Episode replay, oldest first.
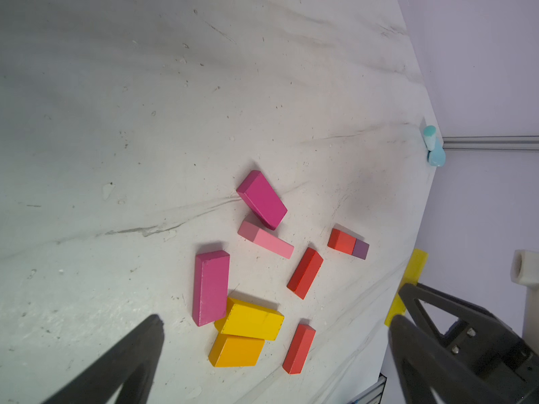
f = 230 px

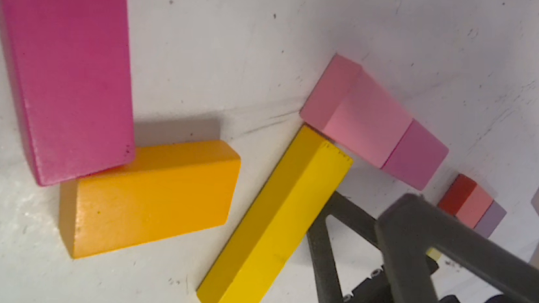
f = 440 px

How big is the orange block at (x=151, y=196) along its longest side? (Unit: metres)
0.063
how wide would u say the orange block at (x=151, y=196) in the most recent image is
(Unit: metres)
0.032
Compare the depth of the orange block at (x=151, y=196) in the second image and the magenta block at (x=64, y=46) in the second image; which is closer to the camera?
magenta block
